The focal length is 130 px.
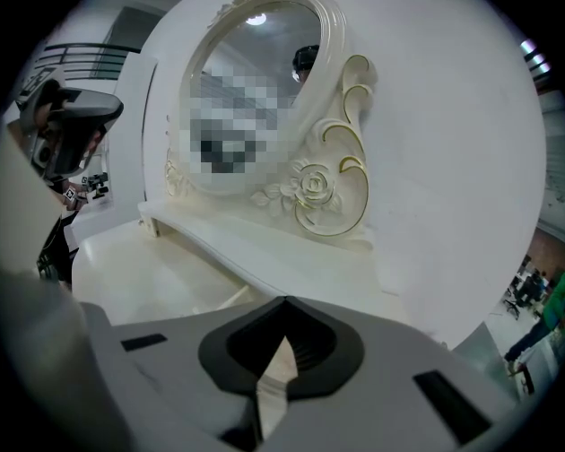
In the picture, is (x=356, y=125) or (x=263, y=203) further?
(x=263, y=203)

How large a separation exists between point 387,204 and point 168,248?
1.654 feet

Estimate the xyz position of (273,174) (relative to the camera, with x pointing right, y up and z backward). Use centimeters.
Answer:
(-1.5, 9.2, -23.2)

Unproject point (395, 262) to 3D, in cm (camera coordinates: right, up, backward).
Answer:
(19.8, -6.3, -19.3)

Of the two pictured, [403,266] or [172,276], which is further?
[172,276]

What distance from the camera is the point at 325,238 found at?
22.5cm

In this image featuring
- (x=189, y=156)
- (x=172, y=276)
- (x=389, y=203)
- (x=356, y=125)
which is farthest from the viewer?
(x=189, y=156)

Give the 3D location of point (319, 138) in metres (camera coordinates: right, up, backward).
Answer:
(0.055, 0.131, -0.179)

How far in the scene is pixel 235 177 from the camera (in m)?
0.26

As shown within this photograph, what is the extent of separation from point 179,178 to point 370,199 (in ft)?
1.75

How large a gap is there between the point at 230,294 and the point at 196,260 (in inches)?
5.44

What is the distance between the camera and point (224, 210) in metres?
0.33

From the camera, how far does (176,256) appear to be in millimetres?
287

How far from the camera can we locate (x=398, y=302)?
19.8 centimetres

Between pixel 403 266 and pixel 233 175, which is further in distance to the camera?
pixel 233 175

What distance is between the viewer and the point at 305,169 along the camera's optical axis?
0.668 ft

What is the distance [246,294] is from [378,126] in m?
0.29

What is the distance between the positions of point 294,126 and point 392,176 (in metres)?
0.17

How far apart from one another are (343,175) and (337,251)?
124mm

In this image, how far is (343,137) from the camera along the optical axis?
6.48 inches

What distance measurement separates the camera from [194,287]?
8.42 inches

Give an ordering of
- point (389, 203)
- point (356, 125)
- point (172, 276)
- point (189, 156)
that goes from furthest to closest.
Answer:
point (189, 156)
point (172, 276)
point (389, 203)
point (356, 125)

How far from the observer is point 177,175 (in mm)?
380
